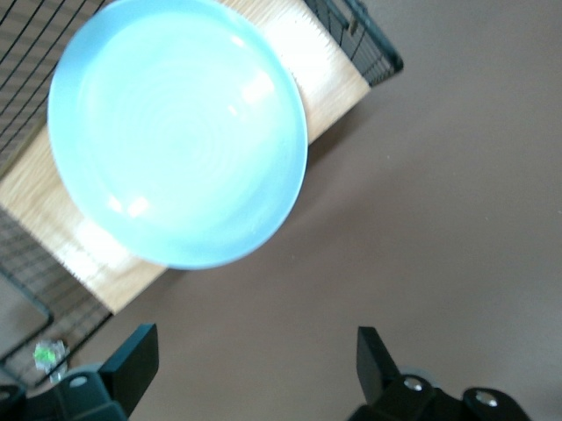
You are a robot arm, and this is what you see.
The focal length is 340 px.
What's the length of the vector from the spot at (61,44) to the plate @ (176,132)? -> 0.278 m
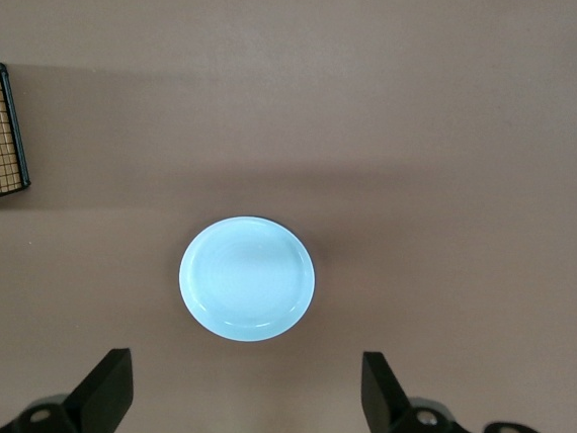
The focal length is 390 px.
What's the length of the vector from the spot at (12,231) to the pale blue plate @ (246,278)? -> 0.332 m
